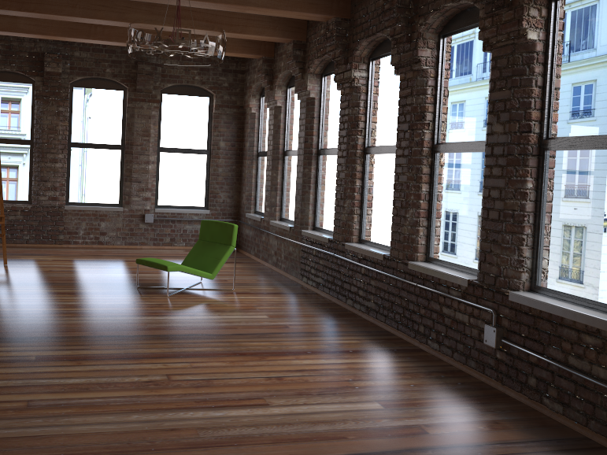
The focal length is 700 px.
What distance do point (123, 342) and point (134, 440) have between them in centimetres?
201

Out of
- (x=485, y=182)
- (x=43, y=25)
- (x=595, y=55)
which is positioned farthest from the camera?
(x=43, y=25)

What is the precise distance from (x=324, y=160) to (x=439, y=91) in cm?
281

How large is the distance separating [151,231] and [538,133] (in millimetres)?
8204

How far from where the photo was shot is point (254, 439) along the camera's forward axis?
375 centimetres

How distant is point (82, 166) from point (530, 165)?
8.53 m

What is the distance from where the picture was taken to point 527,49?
189 inches

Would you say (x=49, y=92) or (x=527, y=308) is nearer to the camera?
(x=527, y=308)

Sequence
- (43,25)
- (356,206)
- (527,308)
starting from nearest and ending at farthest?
(527,308), (356,206), (43,25)

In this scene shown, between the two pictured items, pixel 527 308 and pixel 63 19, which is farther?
pixel 63 19

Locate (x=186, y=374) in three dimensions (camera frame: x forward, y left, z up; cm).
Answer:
(482, 81, -101)

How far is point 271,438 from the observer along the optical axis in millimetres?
3776

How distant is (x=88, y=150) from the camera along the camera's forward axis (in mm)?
11518

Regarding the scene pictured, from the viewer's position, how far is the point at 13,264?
9.26 m

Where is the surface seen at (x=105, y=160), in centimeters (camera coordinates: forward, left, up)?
(1163, 335, 113)

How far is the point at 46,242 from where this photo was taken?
1129 centimetres

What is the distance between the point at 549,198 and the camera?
4761 mm

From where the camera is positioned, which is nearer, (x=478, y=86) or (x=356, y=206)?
(x=478, y=86)

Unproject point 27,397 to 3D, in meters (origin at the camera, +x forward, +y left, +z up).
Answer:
(4.14, 1.65, -1.02)

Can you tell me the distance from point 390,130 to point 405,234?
129 cm

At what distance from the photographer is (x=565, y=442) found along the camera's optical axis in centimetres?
402

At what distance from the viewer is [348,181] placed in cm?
766

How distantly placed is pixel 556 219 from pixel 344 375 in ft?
5.89
